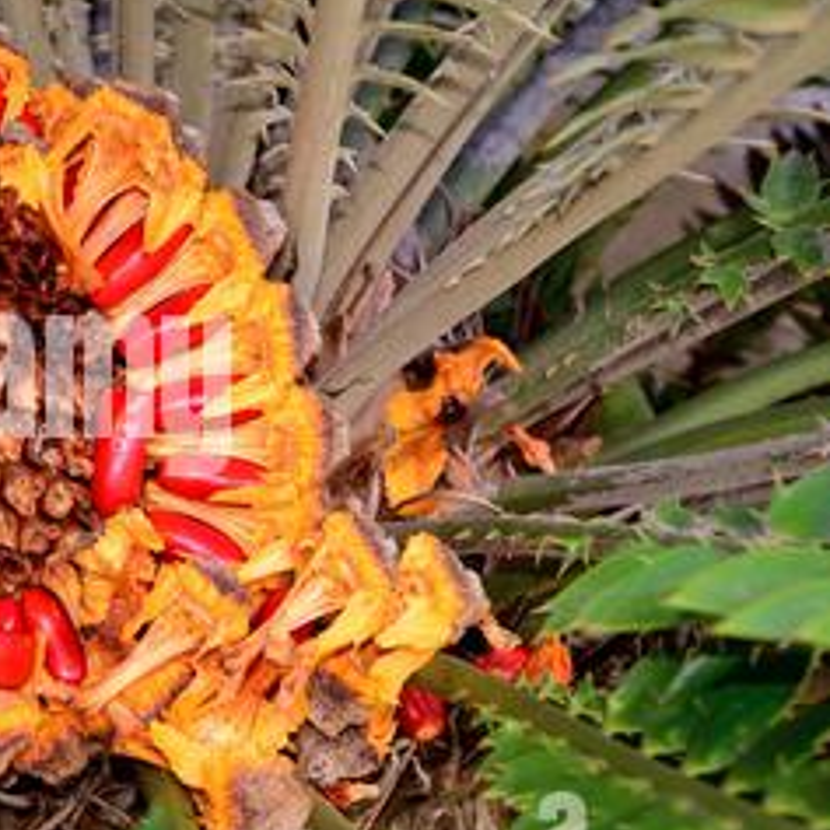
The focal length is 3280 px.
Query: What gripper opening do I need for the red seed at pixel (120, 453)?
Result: 0.5 in
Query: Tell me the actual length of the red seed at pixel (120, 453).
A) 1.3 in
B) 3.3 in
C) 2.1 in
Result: A
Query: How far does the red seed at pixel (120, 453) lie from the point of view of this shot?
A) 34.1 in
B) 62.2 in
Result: A
